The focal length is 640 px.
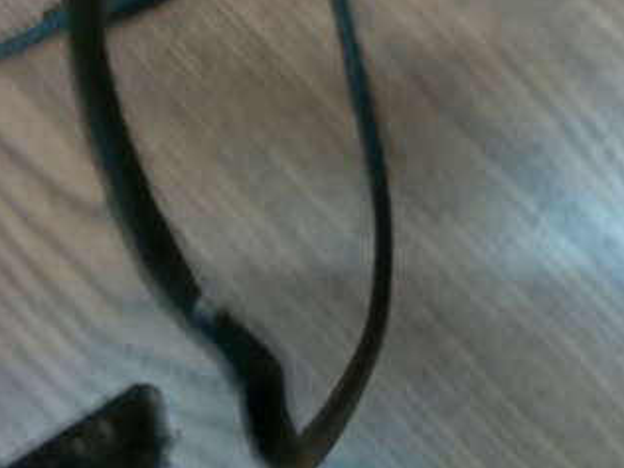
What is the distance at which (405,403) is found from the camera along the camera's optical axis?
177 mm

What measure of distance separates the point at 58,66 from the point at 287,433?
0.124 m

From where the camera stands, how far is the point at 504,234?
0.169 metres

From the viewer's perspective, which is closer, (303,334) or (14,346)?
(303,334)

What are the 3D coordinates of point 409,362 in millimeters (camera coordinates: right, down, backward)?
(27, 35, -176)

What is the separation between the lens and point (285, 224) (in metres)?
0.183

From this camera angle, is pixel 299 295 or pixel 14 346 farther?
pixel 14 346

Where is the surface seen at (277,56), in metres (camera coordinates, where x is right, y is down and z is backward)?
(-0.009, -0.050, -0.181)

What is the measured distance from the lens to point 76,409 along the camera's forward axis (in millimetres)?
199

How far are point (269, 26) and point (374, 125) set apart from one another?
4.1 centimetres

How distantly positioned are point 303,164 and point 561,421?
0.326ft

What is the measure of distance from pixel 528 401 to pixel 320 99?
3.95 inches

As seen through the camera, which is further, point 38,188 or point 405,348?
point 38,188

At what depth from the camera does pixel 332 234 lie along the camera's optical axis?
0.590ft

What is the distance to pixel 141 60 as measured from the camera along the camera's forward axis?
7.49 inches

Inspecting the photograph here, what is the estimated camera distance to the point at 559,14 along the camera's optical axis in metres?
0.163

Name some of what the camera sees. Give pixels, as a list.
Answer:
- cables (382, 202)

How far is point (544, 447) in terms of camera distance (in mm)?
169
